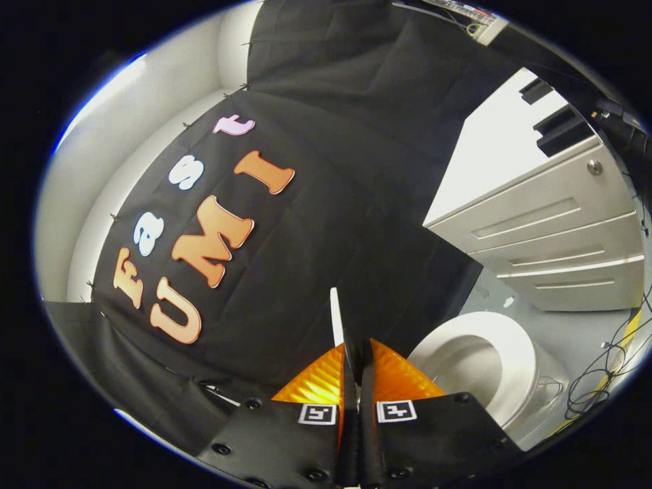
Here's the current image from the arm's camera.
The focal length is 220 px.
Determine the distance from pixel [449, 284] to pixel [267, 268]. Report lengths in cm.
96.5 centimeters
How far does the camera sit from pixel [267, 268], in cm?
101.0 centimeters
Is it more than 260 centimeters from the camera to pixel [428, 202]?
No
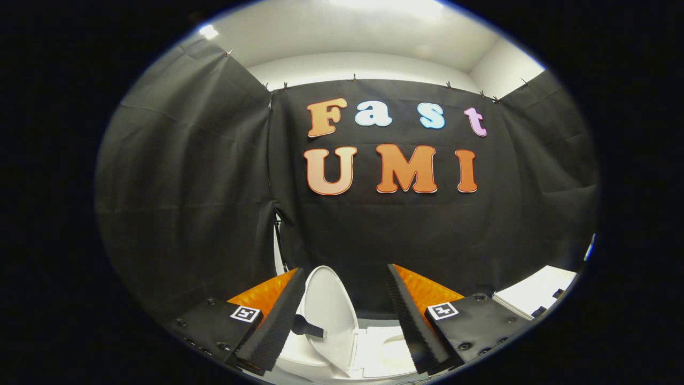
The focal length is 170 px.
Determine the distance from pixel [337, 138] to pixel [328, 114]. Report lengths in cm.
24.1 centimeters
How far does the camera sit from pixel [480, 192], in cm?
99.9 centimeters
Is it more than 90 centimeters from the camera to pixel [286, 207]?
Yes
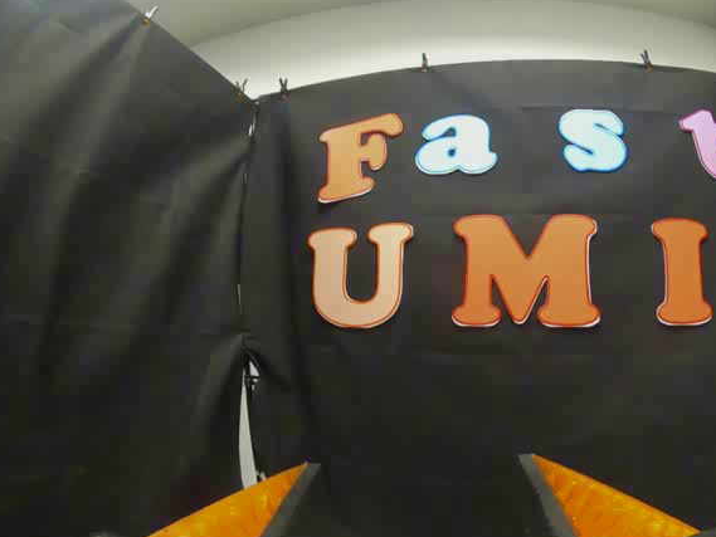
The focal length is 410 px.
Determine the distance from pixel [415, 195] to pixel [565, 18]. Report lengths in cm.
114.0 centimeters
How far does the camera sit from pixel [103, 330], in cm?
97.3 centimeters
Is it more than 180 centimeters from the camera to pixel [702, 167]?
No
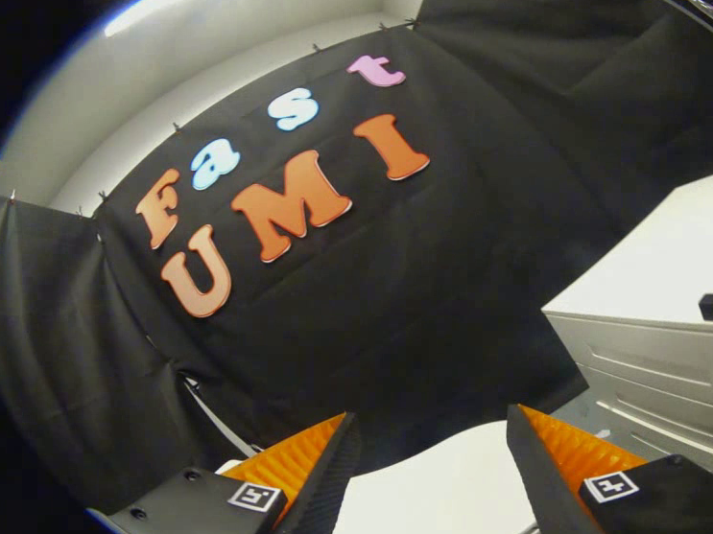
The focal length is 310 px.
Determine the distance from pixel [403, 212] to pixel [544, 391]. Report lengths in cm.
105.8 centimeters
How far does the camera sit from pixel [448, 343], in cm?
110.9 centimeters
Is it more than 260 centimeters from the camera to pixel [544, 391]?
No
